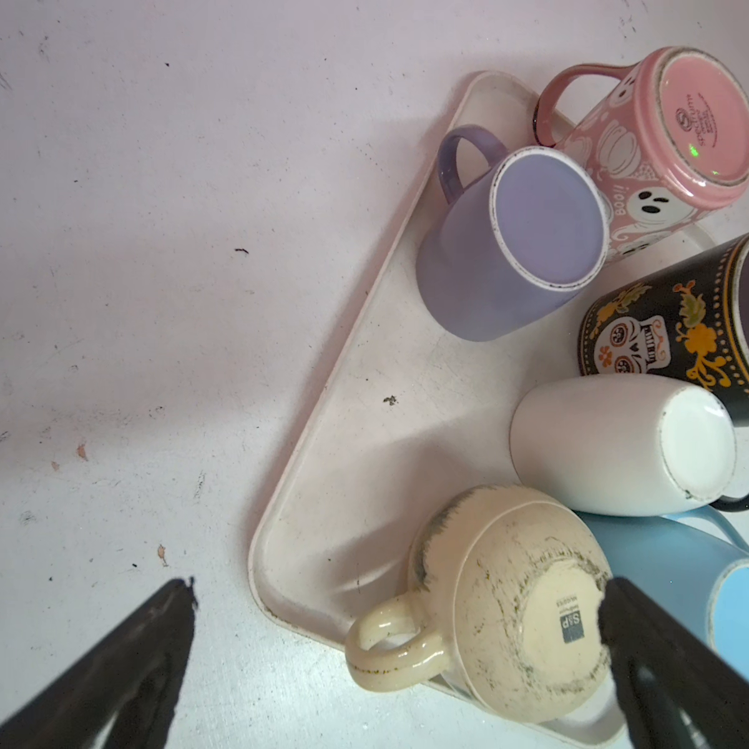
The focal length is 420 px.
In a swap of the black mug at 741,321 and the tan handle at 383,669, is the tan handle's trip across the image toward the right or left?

Right

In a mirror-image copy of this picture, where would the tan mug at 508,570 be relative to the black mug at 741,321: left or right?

Right

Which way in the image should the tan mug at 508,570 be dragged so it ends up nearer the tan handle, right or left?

Left

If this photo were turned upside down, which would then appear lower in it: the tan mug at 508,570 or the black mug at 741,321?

The black mug

